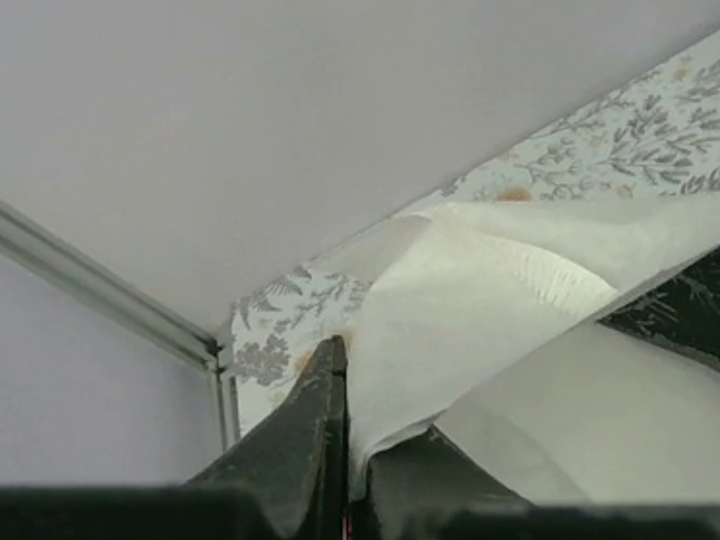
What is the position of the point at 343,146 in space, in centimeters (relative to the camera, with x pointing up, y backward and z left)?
(11.9, -72.6, 1.6)

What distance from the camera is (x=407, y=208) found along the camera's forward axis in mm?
799

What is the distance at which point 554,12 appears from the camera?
0.660 metres

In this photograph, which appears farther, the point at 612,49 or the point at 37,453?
the point at 612,49

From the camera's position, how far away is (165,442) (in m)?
0.768

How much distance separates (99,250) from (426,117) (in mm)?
352

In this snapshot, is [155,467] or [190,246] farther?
[190,246]

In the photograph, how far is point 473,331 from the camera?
0.409 ft

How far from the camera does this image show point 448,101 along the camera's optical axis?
0.709m

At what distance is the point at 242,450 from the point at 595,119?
68.9 cm

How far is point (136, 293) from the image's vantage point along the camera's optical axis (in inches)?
31.85

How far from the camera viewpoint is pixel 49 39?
587 mm

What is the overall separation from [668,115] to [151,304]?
1.817ft

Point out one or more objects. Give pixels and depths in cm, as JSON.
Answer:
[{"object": "coffee filter", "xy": [502, 277], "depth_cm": 13.2}]

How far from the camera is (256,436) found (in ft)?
0.315

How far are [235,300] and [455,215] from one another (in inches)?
29.18

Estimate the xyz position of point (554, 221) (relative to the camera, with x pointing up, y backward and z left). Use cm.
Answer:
(0.9, -13.6, -3.5)
